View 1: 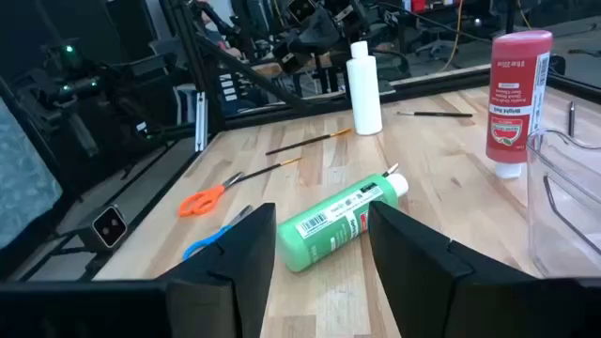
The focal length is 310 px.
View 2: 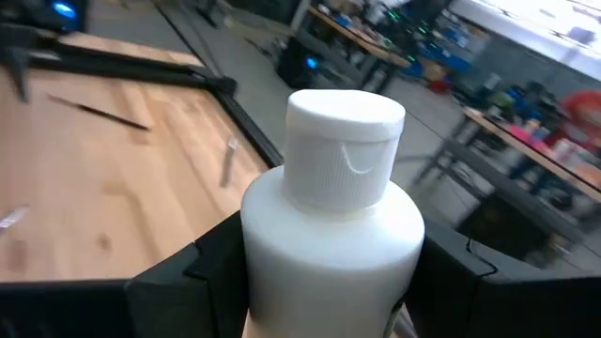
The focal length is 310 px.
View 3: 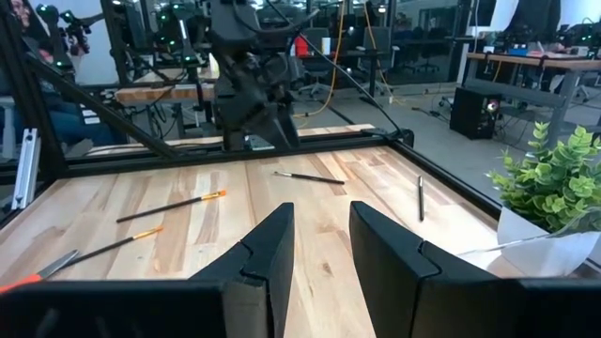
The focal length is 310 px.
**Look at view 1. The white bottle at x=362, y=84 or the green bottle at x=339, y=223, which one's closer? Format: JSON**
{"answer": "green bottle"}

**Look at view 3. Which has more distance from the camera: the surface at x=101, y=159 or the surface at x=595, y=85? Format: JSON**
{"answer": "surface at x=595, y=85"}

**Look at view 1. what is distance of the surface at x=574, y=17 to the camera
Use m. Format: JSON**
{"answer_m": 4.083}

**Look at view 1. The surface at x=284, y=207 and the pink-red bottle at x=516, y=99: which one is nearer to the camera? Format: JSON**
{"answer": "pink-red bottle at x=516, y=99"}

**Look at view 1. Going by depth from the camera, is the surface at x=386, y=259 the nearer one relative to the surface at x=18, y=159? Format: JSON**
{"answer": true}

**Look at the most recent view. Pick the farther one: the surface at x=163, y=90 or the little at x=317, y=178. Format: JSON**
{"answer": "surface at x=163, y=90"}

